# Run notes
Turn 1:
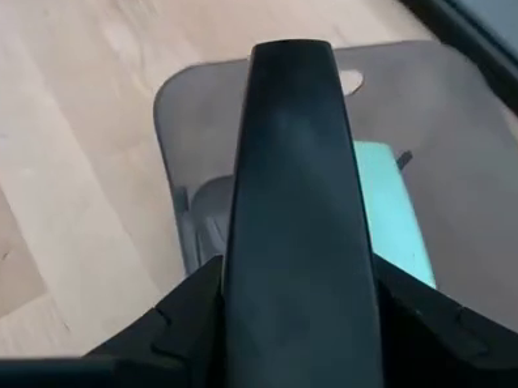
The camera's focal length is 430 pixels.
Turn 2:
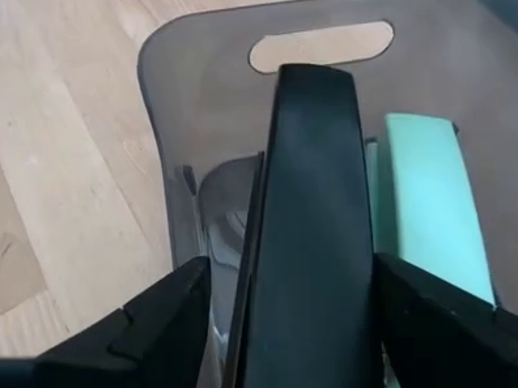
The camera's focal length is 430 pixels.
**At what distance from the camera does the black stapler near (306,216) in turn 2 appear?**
approximately 10.4 cm

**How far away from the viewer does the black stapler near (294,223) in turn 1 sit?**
approximately 8.3 cm

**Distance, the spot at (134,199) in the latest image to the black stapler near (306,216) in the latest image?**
approximately 12.3 cm

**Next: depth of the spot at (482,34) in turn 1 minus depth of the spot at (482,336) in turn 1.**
approximately 22.5 cm

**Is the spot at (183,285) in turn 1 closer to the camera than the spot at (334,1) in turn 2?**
yes

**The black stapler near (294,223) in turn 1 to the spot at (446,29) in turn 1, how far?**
approximately 27.8 cm

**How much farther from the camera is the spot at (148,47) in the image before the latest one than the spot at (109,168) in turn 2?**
6.5 cm

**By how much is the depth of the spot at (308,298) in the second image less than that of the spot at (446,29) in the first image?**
20.9 cm

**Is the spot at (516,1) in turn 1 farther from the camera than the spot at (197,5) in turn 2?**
yes

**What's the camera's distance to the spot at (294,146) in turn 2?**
approximately 11.6 cm

